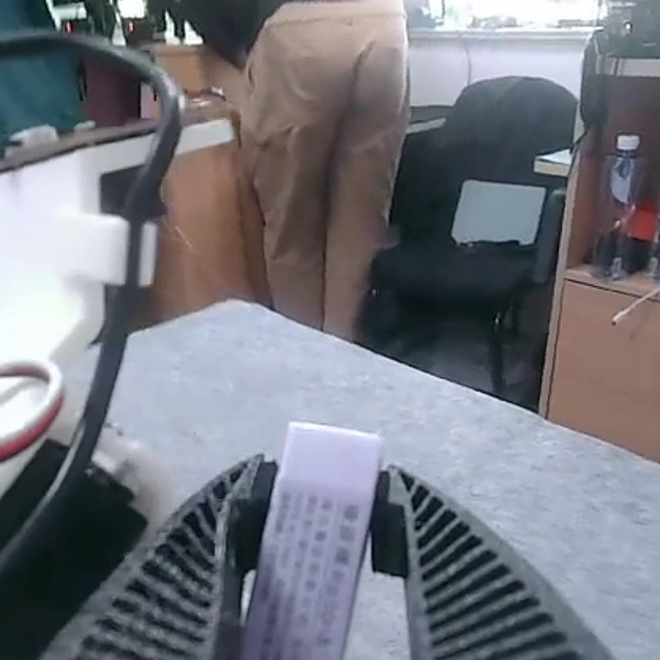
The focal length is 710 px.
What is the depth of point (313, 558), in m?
0.119
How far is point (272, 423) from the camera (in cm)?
47.7
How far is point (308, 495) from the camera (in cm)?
12.2
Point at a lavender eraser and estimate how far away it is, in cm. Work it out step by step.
Location: (302, 586)
Endpoints: (254, 584), (354, 604)
Apparent span = √((354 - 254)² + (604 - 584)²) = 102 px
True span ≈ 1.7 cm
Distance = focal length · true span / apparent span = 710 · 1.7 / 102 = 11.8 cm
